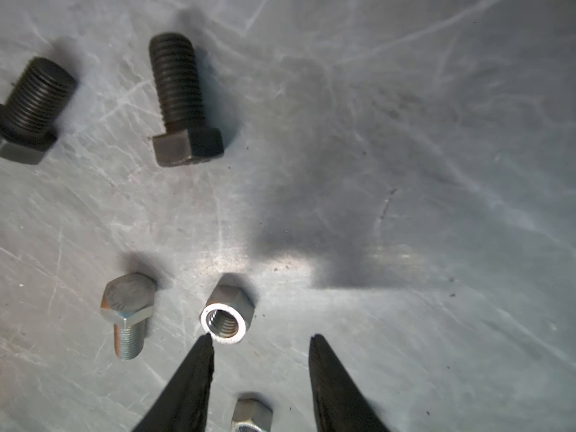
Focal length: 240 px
How far into the scene is the silver bolt at pixel [126, 318], counting from the camera? (in inches) 4.3 inches
Range to pixel [346, 231]? (in inches) 4.2 inches
Tell me the distance from the viewpoint to pixel [546, 296]. (in inches) 4.2 inches
Compute the depth of pixel [226, 153] in camera coordinates. (in inches) 3.9 inches
